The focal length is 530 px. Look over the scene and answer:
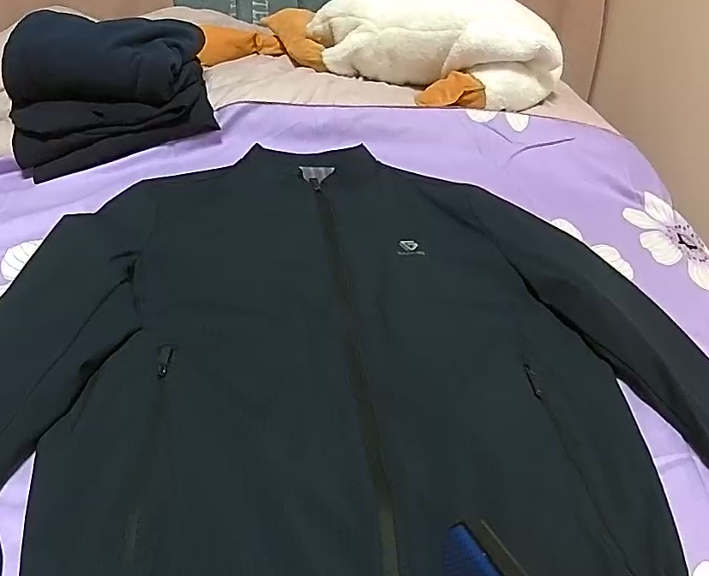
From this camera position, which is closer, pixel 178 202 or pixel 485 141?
pixel 178 202

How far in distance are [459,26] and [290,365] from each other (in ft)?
2.32

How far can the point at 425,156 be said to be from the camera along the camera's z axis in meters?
0.79

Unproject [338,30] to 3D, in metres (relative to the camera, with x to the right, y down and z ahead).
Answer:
(-0.006, -0.472, 0.886)

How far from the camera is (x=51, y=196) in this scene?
0.62 metres

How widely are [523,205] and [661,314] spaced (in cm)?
26.0

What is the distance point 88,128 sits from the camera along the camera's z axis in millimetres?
666

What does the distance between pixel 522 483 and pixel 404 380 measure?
0.412ft

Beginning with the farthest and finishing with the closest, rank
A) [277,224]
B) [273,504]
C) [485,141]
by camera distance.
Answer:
1. [485,141]
2. [277,224]
3. [273,504]

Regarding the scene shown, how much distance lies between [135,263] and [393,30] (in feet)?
2.09

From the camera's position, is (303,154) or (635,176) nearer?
(303,154)

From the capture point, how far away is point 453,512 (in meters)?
0.33

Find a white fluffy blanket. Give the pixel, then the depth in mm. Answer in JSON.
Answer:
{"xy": [450, 38], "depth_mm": 833}

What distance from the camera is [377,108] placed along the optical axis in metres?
0.81

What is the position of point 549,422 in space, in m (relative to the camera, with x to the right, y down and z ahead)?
(0.166, 0.103, 0.408)

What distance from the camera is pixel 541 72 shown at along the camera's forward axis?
0.90 meters

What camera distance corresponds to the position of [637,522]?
1.110 ft

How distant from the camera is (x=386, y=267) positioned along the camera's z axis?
54.5 cm

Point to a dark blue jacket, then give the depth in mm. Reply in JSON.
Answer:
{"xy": [313, 372], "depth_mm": 408}
